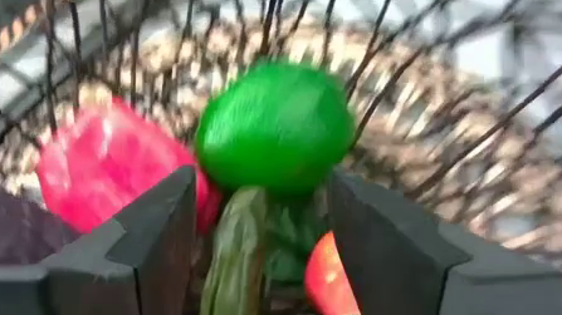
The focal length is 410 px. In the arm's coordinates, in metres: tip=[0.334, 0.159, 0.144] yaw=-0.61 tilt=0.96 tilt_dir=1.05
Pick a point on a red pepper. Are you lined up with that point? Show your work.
Red pepper: pixel (327, 284)
Going straight down, the gripper lands at: (273, 252)
Error right in the image ≈ 0.020 m
Error up in the image ≈ -0.011 m
Image right, in the arm's axes = (cos(yaw), sin(yaw)) = (cos(-0.61), sin(-0.61)) = (0.820, -0.573)
Image up, in the arm's axes = (-sin(yaw), cos(yaw)) = (0.573, 0.820)
Move = error right · image right + error up · image up = 0.020 · (0.820, -0.573) + (-0.011) · (0.573, 0.820) = (0.010, -0.020) m
Target = tip + move = (0.334, 0.159) + (0.010, -0.020) = (0.344, 0.139) m
Distance to move = √(0.010² + (-0.020)²) = 0.022 m
Lined up (within 0.02 m)? 0.022 ≥ 0.02, so no
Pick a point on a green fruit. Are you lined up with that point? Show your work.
Green fruit: pixel (274, 138)
Going straight down, the gripper lands at: (273, 252)
Error right in the image ≈ 0.004 m
Error up in the image ≈ 0.047 m
Image right, in the arm's axes = (cos(yaw), sin(yaw)) = (cos(-0.61), sin(-0.61)) = (0.820, -0.573)
Image up, in the arm's axes = (-sin(yaw), cos(yaw)) = (0.573, 0.820)
Move = error right · image right + error up · image up = 0.004 · (0.820, -0.573) + 0.047 · (0.573, 0.820) = (0.030, 0.036) m
Target = tip + move = (0.334, 0.159) + (0.030, 0.036) = (0.364, 0.195) m
Distance to move = √(0.030² + 0.036²) = 0.047 m
Lined up (within 0.02 m)? 0.047 ≥ 0.02, so no
